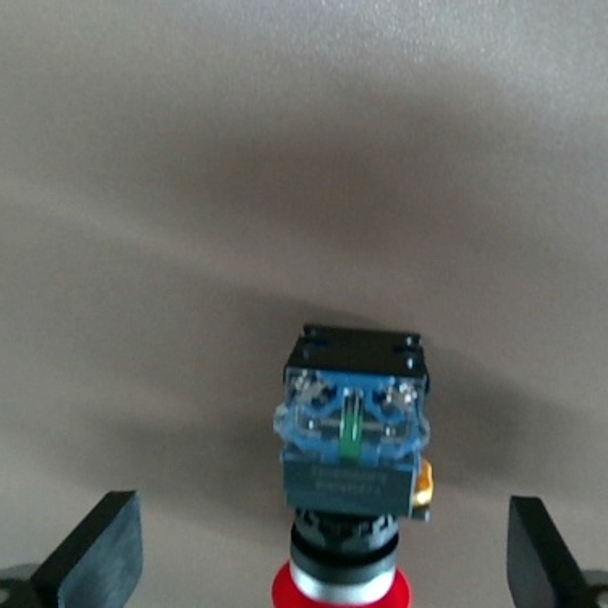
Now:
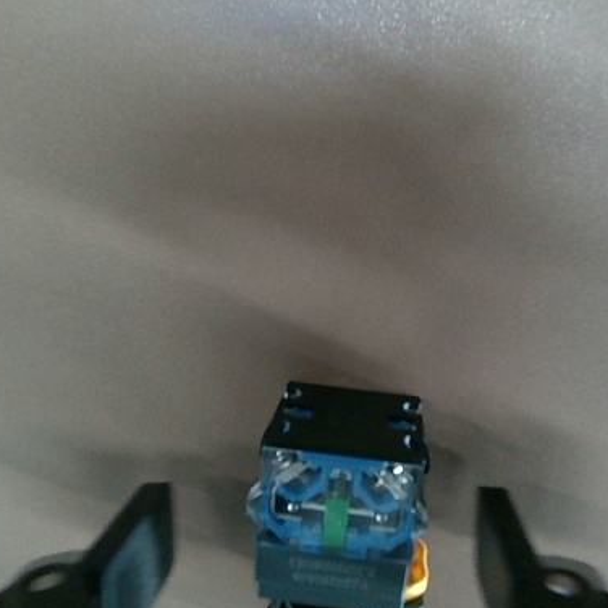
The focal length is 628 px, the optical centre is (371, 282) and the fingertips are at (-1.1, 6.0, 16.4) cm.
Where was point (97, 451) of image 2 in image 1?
[107, 418]
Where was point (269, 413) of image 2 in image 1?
[281, 362]
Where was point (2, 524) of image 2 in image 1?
[17, 485]
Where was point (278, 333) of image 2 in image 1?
[286, 307]
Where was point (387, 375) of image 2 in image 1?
[390, 326]
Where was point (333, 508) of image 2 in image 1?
[348, 423]
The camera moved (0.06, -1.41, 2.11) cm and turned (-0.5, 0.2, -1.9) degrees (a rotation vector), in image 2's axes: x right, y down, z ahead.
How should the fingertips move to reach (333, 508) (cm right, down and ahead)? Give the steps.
Same point in image 1: (348, 423)
Lens distortion: small
Without the rotation = (348, 423) rotated by (0.5, -0.2, 1.9) degrees = (341, 416)
Shift in y = 416 − 508 = -92 px
Pixels from centre = 416 − 282 = 134 px
Depth = (focal length × move down − pixels from centre × move ahead) ÷ shift = (628 × (-1.41) − 134 × 2.11) ÷ (-92) = (-885.48 − 282.74) ÷ (-92) = -1168.22 ÷ (-92) = 12.7 cm
Right of the camera = (x − centre x) × depth ÷ focal length = (333 − 371) × 12.7 ÷ 628 = -0.8 cm
Down from the camera = (y − centre y) × depth ÷ focal length = (508 − 282) × 12.7 ÷ 628 = 4.6 cm
From the fingertips = (right, down, depth) − fingertips = (-0.8, 4.6, 12.7) − (-1.1, 6.0, 16.4) = (0.3, -1.4, -3.7) cm
Between the fingers? maybe
